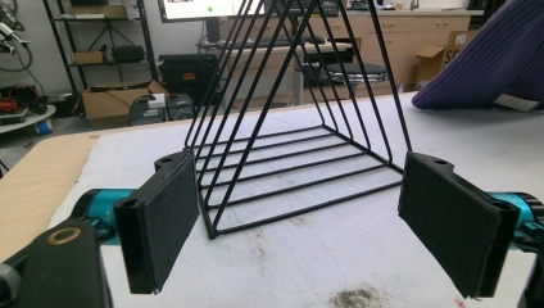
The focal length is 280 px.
At what distance from the camera does the rack at [295, 128] appear? Answer in a sentence.
Its depth is about 38.8 centimeters.
Where along the depth axis is the purple cloth at [493, 60], counting from the camera? Tell me briefly.
Maybe 36.9 centimeters.
Can you tell if the point at [153, 41] is closer to the camera than the point at [394, 117]?
no
How far off is the point at [3, 116] from whoever took this picture? Answer in a sentence.
I'd estimate 201.6 centimeters.
Estimate the distance that separates the purple cloth at [493, 60] and the rack at [295, 128]. Tell me briefly.
Estimated: 27.8 centimeters.
